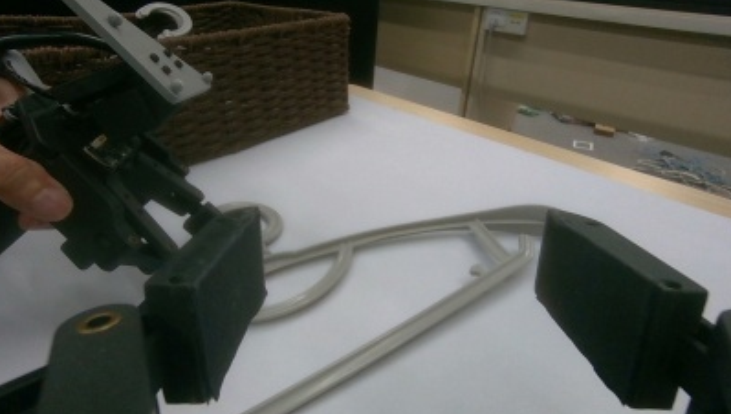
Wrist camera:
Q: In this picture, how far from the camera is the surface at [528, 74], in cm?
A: 141.8 centimeters from the camera.
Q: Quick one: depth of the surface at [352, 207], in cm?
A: The depth is 34.9 centimeters.
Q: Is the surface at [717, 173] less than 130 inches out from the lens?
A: yes
